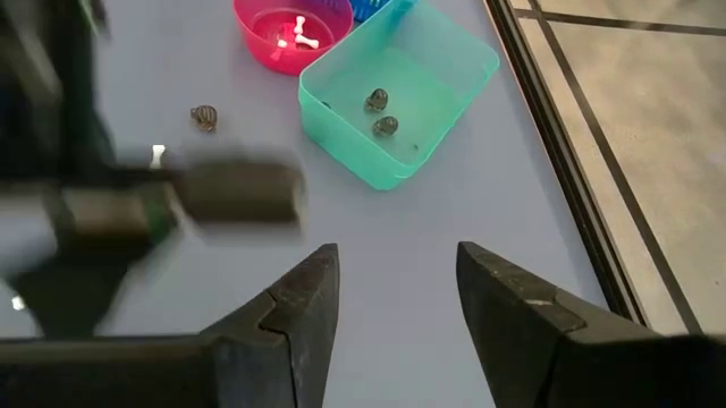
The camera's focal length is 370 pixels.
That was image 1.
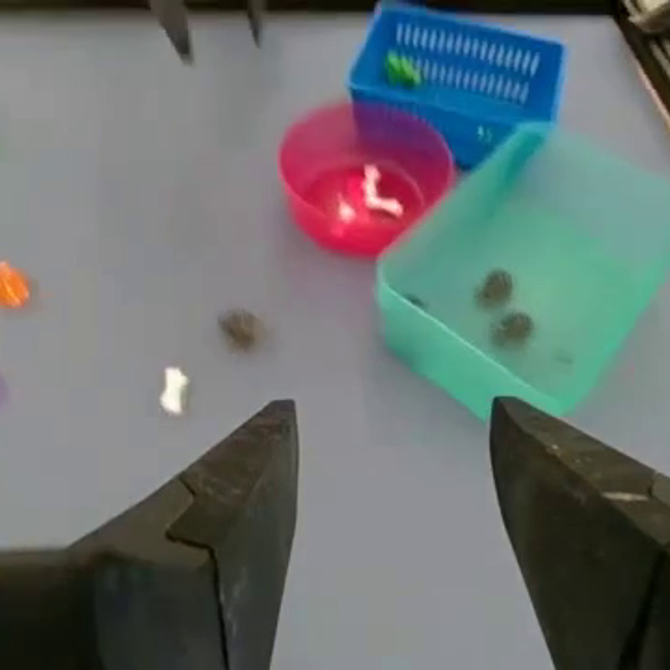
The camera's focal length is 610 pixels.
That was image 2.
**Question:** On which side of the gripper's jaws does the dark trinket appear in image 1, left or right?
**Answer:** left

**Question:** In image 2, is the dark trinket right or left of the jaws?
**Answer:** right

